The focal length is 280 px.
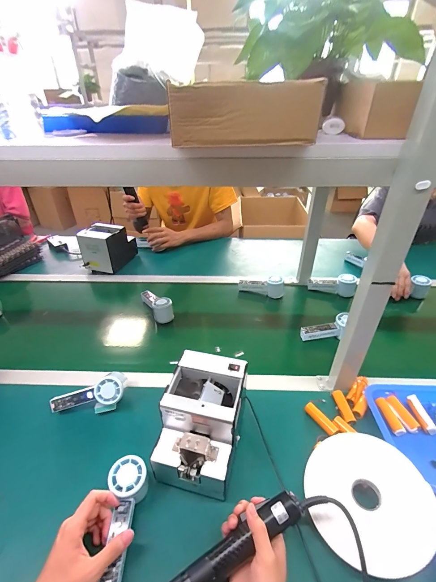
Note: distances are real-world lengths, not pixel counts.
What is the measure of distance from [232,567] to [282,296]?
2.293 feet

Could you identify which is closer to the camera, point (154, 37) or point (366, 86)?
point (366, 86)

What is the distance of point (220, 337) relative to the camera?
2.763 ft

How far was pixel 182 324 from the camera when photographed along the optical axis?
0.858 m

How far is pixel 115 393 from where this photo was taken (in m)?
0.584

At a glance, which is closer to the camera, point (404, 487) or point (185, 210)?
point (404, 487)

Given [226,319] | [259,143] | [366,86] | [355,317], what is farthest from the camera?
[226,319]

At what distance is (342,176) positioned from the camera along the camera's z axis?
440mm

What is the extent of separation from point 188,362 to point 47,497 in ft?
1.269

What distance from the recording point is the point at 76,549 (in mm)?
371

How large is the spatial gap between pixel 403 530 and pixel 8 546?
640 millimetres

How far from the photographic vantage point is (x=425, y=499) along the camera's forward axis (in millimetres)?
421

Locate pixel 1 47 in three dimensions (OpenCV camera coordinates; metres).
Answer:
(-0.283, -0.317, 0.369)

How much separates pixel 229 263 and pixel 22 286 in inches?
30.90

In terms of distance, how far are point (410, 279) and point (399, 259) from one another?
0.592 metres

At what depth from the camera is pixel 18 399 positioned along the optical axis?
0.634 meters

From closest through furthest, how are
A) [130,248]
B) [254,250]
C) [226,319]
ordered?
[226,319], [130,248], [254,250]

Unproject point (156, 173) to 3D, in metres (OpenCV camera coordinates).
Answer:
(-0.093, -0.177, 0.425)

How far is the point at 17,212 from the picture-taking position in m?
1.412

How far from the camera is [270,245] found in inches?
50.99

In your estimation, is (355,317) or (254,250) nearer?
(355,317)

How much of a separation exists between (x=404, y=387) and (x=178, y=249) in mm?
925

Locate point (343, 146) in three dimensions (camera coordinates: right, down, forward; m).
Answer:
(0.182, -0.209, 0.410)
